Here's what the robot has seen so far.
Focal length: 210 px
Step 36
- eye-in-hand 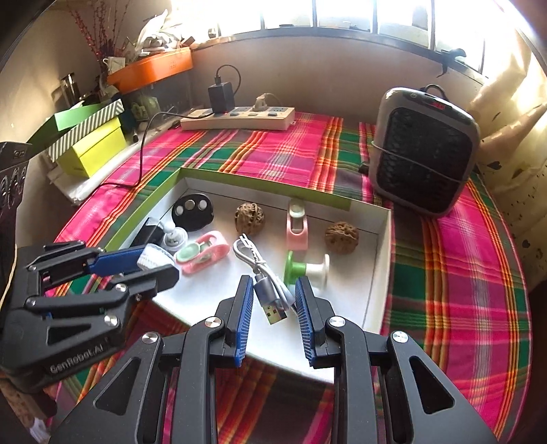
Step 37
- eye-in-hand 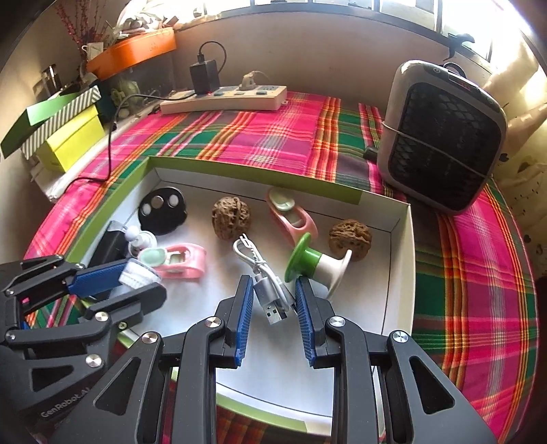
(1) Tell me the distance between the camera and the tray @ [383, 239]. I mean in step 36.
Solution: 164 millimetres.
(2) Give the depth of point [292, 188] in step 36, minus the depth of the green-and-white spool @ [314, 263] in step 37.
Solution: 82 millimetres.
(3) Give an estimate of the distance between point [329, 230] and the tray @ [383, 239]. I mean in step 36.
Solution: 49 millimetres.
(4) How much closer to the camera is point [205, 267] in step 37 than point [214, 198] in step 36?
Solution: 98 millimetres.
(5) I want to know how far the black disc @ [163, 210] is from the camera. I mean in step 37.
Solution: 154 millimetres.
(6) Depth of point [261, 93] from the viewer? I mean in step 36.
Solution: 483 millimetres.
